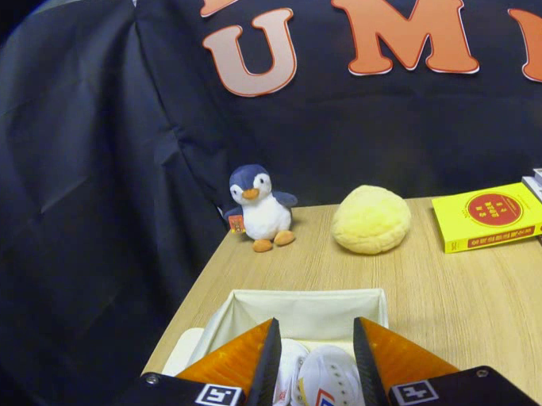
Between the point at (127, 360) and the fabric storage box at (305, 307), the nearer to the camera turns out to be the fabric storage box at (305, 307).
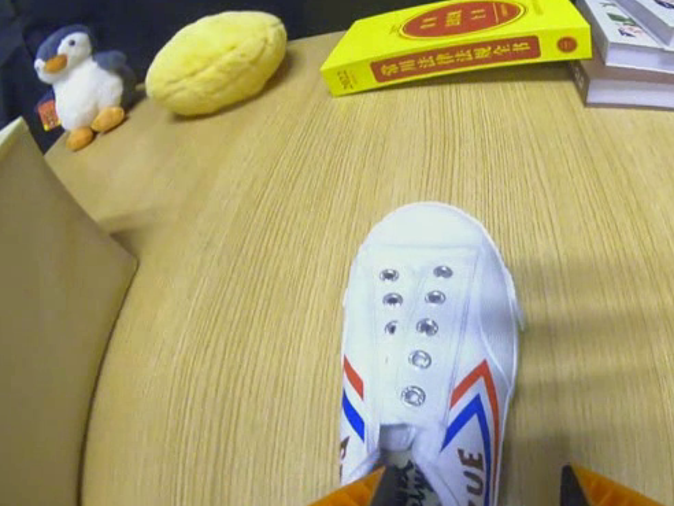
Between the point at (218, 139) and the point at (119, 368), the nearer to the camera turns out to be the point at (119, 368).
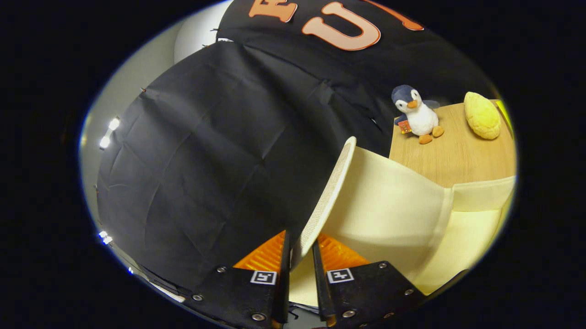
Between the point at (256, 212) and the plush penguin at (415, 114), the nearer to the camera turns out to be the plush penguin at (415, 114).
